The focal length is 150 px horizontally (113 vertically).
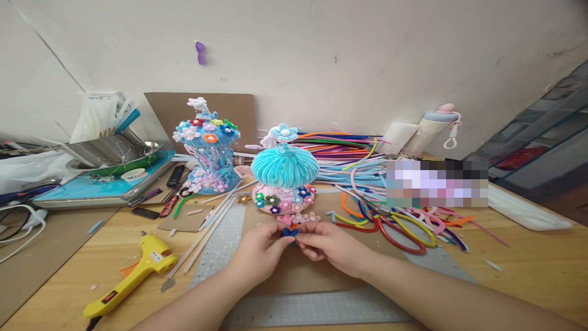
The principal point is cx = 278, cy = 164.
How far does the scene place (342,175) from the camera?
436 mm

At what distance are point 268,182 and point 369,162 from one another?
0.390m

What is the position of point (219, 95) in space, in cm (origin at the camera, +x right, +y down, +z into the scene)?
(-22.2, -34.5, 54.9)

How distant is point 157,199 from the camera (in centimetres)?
39.4

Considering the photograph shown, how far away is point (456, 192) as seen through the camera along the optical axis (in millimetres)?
354

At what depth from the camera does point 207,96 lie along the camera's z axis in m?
0.566

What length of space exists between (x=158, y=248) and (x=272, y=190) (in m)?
0.262

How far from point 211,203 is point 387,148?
2.052 ft

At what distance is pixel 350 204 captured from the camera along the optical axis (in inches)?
14.27

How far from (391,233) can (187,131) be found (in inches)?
19.54

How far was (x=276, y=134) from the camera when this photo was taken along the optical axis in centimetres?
19.3

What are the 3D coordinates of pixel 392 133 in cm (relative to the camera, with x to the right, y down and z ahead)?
(41.8, -15.5, 53.4)

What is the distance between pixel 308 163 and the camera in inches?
8.59

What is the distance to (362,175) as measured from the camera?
0.418m

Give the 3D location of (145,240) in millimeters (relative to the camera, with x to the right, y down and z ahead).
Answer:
(-266, 198, 290)

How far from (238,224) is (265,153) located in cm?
23.4

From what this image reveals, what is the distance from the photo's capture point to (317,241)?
222 mm
